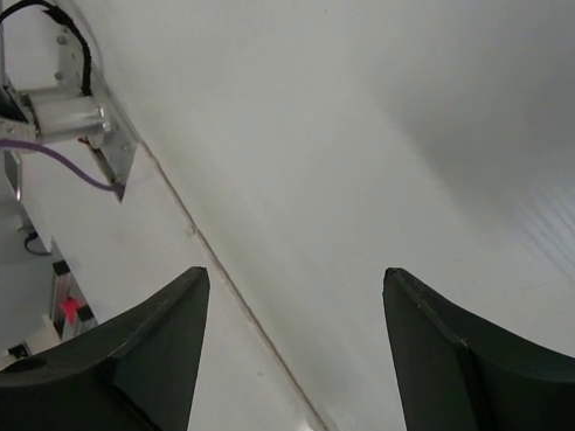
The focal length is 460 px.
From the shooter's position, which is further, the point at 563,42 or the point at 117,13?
the point at 117,13

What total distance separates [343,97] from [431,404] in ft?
0.758

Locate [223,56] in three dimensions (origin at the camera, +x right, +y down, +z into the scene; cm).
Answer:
(-5.2, -12.9, 37.4)

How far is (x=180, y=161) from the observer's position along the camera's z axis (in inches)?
18.89

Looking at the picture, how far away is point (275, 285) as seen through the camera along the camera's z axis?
0.422m

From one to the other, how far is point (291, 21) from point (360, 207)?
0.135 m

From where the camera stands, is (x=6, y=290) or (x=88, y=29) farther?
(x=6, y=290)

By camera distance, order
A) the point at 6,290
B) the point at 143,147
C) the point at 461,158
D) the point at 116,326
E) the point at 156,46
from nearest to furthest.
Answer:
the point at 116,326 < the point at 461,158 < the point at 156,46 < the point at 143,147 < the point at 6,290

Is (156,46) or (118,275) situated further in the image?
(118,275)

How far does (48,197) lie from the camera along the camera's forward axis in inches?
35.31

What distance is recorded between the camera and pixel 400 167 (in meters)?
0.281

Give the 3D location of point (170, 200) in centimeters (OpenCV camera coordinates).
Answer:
(-13.0, -1.7, 51.5)

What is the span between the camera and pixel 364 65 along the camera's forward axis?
278 mm

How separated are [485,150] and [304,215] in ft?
0.514

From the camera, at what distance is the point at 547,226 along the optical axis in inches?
8.90

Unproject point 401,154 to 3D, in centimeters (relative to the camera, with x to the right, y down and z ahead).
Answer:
(6.9, -3.7, 27.8)

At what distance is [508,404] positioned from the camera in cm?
6.1

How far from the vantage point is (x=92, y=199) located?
706 mm

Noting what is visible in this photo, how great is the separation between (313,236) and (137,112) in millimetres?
279

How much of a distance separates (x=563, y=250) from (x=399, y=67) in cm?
13.2

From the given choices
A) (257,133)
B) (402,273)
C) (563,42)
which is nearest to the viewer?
(402,273)

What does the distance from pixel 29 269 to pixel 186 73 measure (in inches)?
55.54

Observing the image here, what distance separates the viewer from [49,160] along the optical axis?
0.812 m
